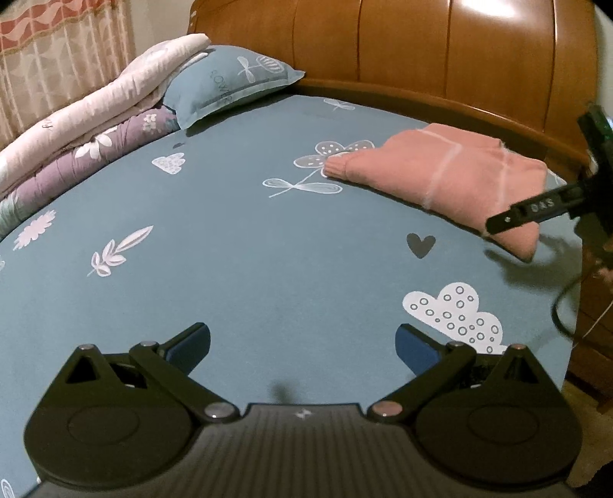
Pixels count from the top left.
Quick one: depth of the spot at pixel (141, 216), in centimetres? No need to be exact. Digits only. 41
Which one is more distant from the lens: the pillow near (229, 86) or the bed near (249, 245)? pillow
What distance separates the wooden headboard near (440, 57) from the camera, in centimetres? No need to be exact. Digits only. 49
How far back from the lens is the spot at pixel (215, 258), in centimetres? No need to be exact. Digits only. 33
